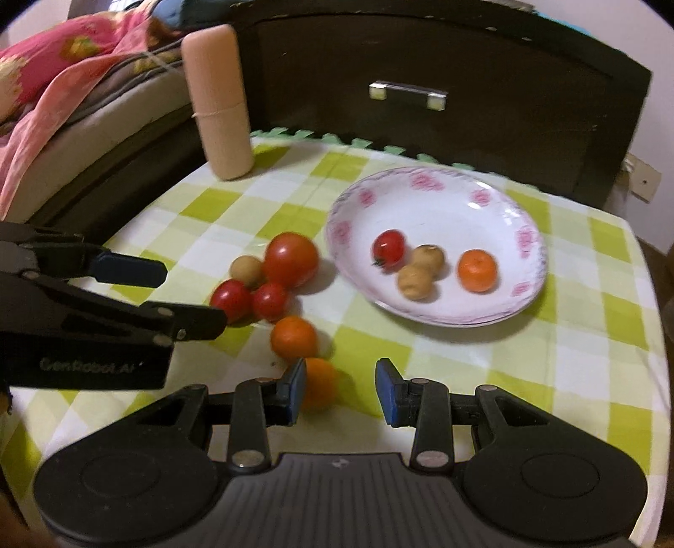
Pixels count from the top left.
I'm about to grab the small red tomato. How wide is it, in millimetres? Width-wise, the small red tomato comes in at 27mm.
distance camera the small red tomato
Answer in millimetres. The photo places the small red tomato at a depth of 234mm.
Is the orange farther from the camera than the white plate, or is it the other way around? Comparing the orange with the white plate, the object at greater depth is the white plate.
